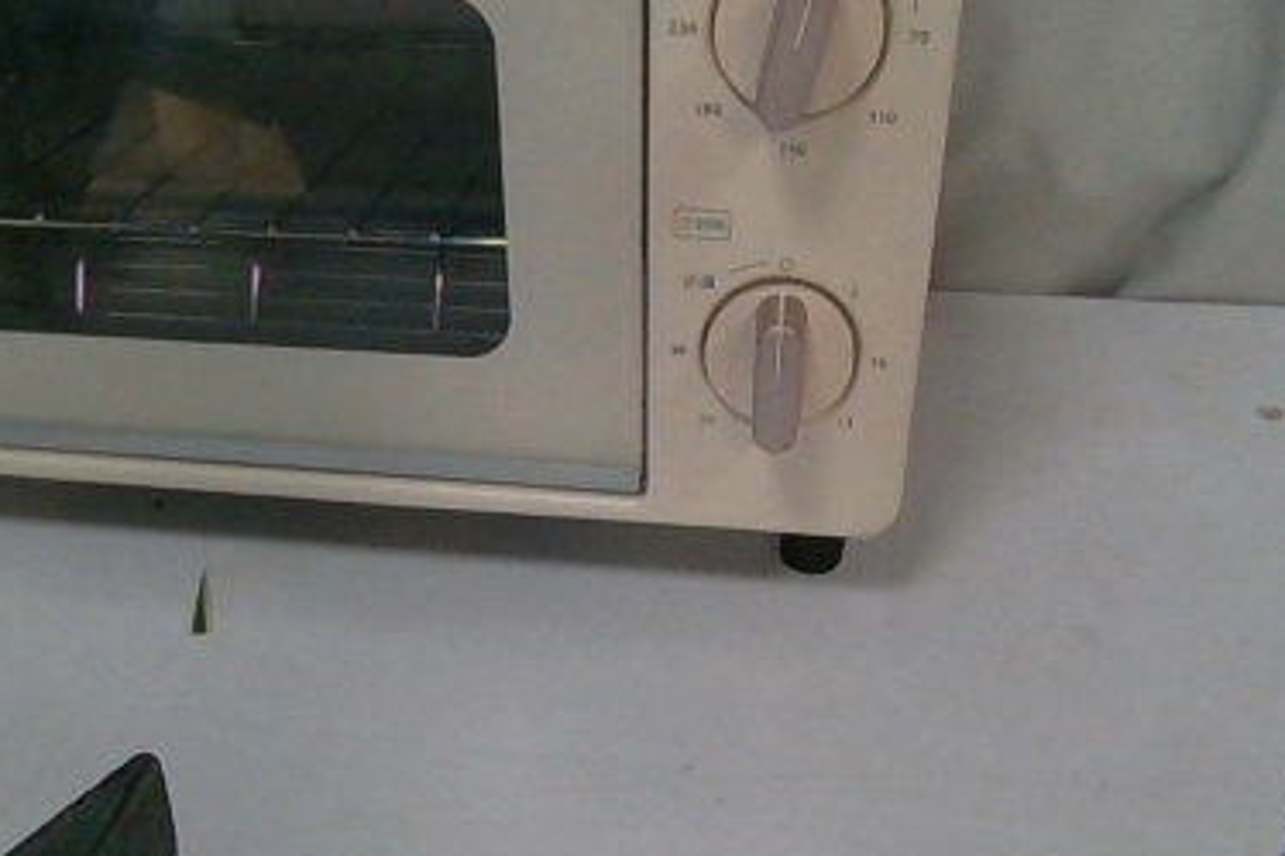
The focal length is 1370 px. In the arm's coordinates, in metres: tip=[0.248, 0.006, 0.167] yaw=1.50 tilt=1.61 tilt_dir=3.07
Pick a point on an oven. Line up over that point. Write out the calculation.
Oven: pixel (592, 125)
Going straight down, the gripper lands: below the picture
Gap right in the picture ~ -0.010 m
Gap up in the picture ~ 0.222 m
Picture right, in the arm's axes = (cos(yaw), sin(yaw)) = (cos(1.50), sin(1.50)) = (0.071, 0.997)
Picture up, in the arm's axes = (-sin(yaw), cos(yaw)) = (-0.997, 0.071)
Move = gap right * picture right + gap up * picture up = -0.010 * (0.071, 0.997) + 0.222 * (-0.997, 0.071) = (-0.222, 0.006) m
Target = tip + move = (0.248, 0.006) + (-0.222, 0.006) = (0.026, 0.012) m
Distance to move = sqrt((-0.222)**2 + 0.006**2) = 0.222 m
Lined up already (within 0.02 m)? 0.222 >= 0.02, so no
